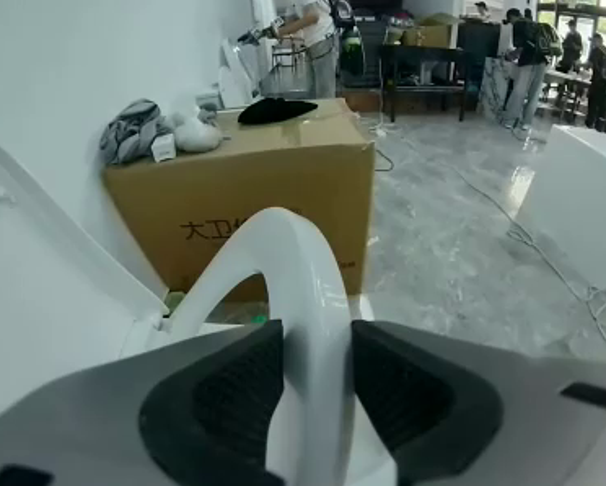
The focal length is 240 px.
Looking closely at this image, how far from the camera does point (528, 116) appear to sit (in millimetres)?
2316

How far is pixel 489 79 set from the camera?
247.5 centimetres

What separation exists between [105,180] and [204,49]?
4.444ft

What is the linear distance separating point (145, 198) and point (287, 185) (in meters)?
0.460

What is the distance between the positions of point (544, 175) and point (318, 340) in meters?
1.955

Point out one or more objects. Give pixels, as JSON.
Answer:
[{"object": "white plastic seat ring", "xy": [290, 253]}]

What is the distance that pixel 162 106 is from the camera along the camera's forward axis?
37.36 inches

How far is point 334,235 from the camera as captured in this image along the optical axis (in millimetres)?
821

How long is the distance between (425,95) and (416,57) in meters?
0.648

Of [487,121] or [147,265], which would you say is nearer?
[147,265]

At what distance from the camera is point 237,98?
1.314 m

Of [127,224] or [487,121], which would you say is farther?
[487,121]

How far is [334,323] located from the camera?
0.109 m

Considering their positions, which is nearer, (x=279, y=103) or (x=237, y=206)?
(x=237, y=206)

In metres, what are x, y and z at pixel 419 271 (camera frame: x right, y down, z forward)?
(0.550, 0.149, 1.114)

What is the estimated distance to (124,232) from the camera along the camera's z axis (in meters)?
0.778

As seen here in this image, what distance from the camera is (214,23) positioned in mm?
1470

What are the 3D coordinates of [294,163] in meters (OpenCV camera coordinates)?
(-0.025, -0.211, 0.635)
